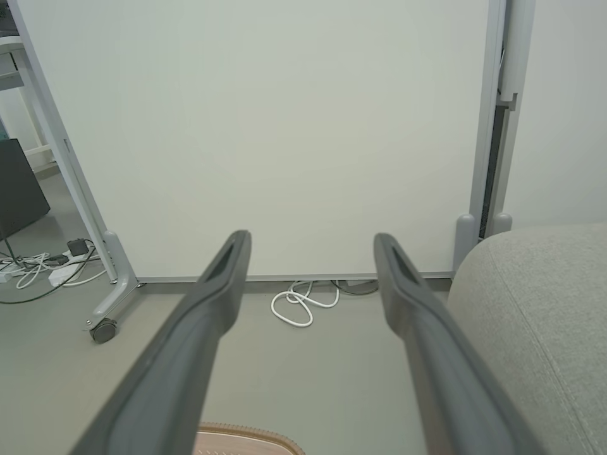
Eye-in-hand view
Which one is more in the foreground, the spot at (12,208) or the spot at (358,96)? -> spot at (358,96)
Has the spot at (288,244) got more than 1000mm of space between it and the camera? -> no
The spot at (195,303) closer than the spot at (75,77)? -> yes
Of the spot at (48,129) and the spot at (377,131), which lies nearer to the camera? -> spot at (377,131)
